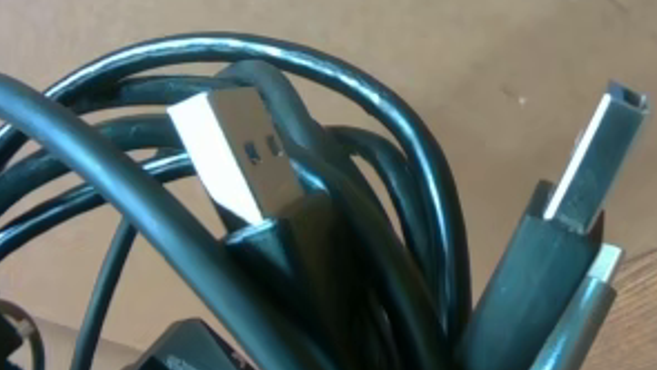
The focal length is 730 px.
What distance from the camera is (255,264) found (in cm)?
7.8

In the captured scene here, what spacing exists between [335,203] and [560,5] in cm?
36.9

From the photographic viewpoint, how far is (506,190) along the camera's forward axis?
57.1 centimetres

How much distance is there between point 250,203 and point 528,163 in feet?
1.59

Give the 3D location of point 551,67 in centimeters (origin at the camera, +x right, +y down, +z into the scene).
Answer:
(14.4, -7.6, 45.3)

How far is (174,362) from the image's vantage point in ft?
0.84

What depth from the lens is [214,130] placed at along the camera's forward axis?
80mm

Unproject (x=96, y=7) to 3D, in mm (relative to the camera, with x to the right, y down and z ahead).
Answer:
(-142, -110, 486)

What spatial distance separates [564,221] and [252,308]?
3.5 cm

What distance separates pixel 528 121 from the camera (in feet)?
1.64

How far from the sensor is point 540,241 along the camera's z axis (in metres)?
0.08

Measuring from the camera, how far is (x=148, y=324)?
91.3cm

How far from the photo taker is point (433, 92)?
493 mm

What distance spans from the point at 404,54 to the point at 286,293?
0.41 meters

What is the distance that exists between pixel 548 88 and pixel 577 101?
0.078 ft

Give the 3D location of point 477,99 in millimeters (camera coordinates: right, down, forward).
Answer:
(103, -59, 489)

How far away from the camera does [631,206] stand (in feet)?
1.83
